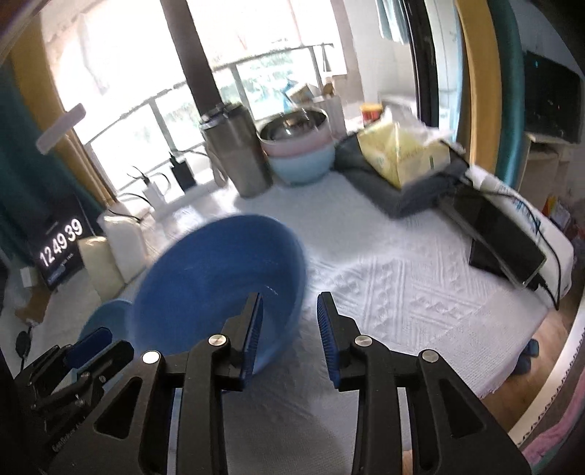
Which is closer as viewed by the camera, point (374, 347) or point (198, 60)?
point (374, 347)

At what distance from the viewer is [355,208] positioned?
0.989ft

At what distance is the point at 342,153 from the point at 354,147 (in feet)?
0.085

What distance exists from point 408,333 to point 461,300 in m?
0.067

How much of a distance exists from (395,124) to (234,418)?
39.9 centimetres

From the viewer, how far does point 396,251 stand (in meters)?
0.231

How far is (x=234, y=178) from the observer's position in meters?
0.379

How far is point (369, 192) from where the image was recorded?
0.999 feet

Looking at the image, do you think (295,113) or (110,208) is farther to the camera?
(110,208)

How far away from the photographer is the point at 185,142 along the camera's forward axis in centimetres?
175.2

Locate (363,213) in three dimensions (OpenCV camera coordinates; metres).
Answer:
(0.100, -0.034, 0.290)

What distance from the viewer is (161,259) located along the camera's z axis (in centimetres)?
20.2

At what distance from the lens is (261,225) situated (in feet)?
0.674

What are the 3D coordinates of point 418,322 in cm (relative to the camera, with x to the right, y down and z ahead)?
(11.7, 7.6, 16.9)

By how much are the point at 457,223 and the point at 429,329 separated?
0.490 ft

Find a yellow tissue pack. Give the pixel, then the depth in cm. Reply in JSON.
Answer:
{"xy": [402, 154], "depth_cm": 24.5}

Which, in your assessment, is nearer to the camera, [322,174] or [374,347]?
[374,347]

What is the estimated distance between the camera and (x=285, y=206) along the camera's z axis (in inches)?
13.80
